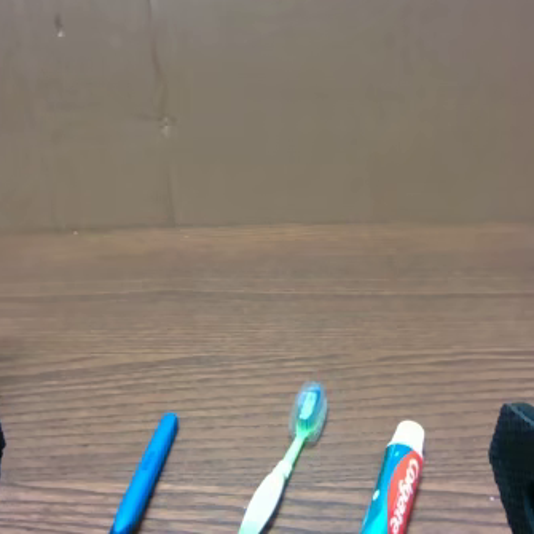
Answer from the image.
- on the wrist cam picture how far up or down is the green toothbrush at (284, 463) from where the fingers aim
[1] down 0.173m [2] up 0.173m
- 1
- State the lateral offset of the blue razor at (145, 471) with respect to the gripper tips.
[1] right 0.055m [2] left 0.055m
- 2
- Forward gap along the gripper's pointing direction between gripper tips and the green toothbrush at (284, 463)?
[1] 0.254m [2] 0.153m
- 2
- how much further forward from the gripper tips to the toothpaste tube at (396, 479)
[1] 0.129m [2] 0.260m
- 1
- How far do the fingertips need to slide left or right to match up with the green toothbrush at (284, 463)?
[1] right 0.026m [2] left 0.026m
- 1
- The toothpaste tube at (396, 479): left or right of the hand?
[1] right [2] left
- 1
